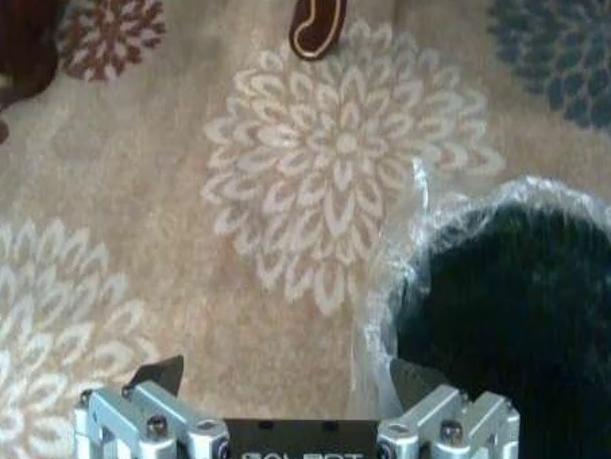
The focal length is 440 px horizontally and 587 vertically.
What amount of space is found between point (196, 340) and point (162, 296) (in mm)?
72

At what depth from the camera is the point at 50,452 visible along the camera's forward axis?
491mm

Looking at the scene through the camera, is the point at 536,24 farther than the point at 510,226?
Yes

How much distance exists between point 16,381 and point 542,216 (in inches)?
23.52

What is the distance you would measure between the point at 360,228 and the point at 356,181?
2.58 inches

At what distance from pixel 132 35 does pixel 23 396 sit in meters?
0.54

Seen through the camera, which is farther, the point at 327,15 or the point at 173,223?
the point at 327,15

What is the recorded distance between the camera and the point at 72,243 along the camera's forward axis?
61.9 centimetres

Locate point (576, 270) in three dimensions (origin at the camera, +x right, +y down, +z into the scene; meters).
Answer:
(0.220, 0.025, 0.378)

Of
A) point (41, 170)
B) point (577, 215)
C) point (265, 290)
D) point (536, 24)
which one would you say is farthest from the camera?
point (536, 24)

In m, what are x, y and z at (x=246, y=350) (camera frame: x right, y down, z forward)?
(-0.077, 0.115, 0.553)

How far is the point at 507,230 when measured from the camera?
1.165ft

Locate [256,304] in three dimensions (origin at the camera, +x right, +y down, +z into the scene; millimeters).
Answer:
(-67, 74, 583)

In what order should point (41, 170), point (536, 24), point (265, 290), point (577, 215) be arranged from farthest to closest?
point (536, 24), point (41, 170), point (265, 290), point (577, 215)

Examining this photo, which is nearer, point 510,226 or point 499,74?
point 510,226

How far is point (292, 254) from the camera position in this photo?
61.8 cm

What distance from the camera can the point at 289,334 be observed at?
564 millimetres

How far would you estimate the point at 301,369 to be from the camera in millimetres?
544

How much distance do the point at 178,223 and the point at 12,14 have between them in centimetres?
39.1

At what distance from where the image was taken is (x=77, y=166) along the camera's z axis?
684 millimetres

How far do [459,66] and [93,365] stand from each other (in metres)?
0.68

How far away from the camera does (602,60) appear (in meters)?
0.78

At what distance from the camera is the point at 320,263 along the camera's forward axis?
611 mm
